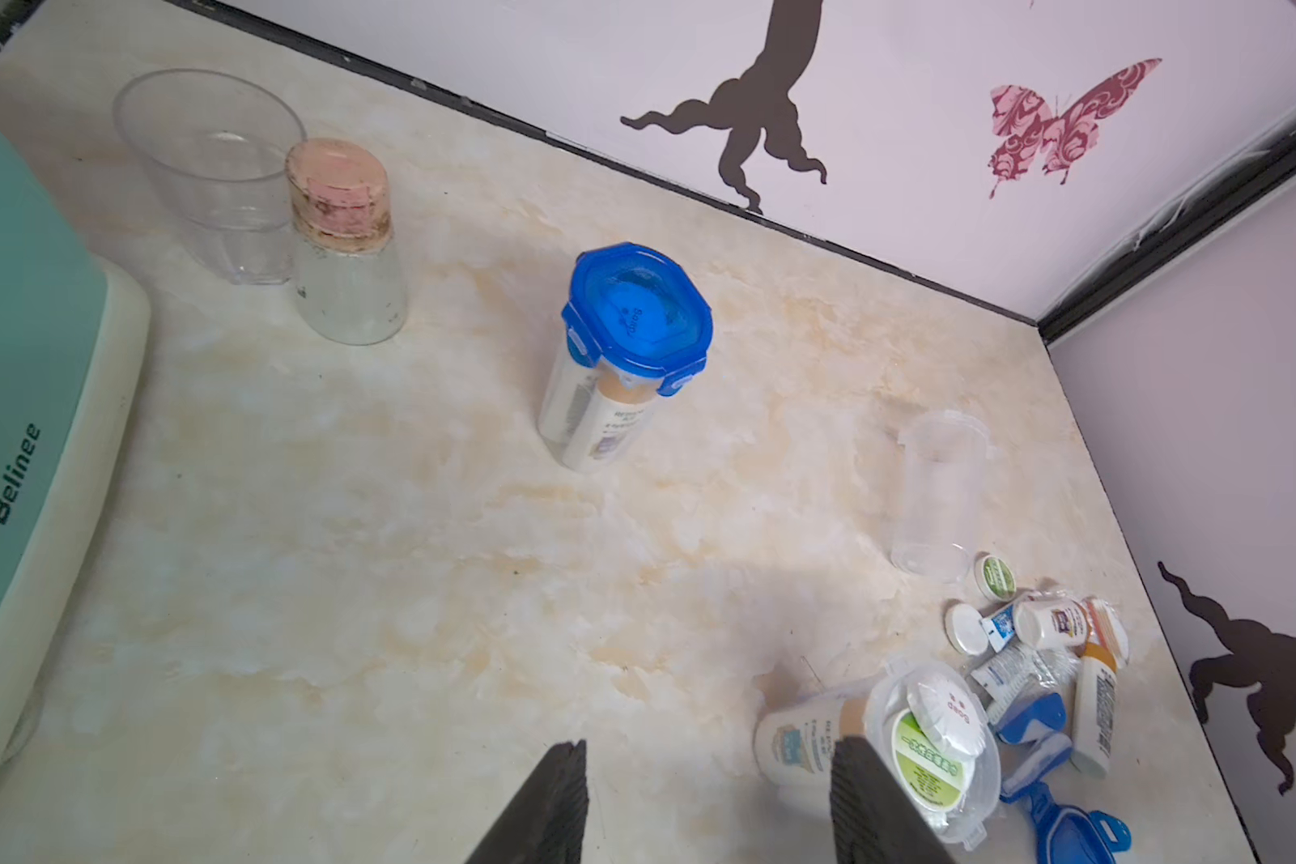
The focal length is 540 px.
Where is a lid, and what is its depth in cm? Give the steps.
Location: (640, 318)
Endpoints: (571, 279), (708, 348)
Span in the image = sqrt((708 - 571)**2 + (348 - 279)**2) = 153 px
Actual span ~ 8.3 cm
Depth = focal length * actual span / span in the image = 540 * 8.3 / 153 = 29.3 cm
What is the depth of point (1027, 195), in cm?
72.2
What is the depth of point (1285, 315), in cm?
65.5
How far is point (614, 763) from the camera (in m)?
0.34
